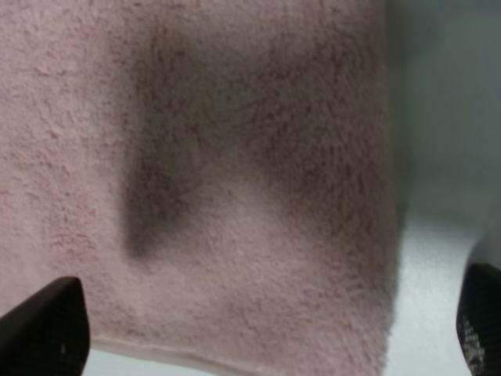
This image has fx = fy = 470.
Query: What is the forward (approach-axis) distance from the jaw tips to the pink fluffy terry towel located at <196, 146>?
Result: 1.9 centimetres
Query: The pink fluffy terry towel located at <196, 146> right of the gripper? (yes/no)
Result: no
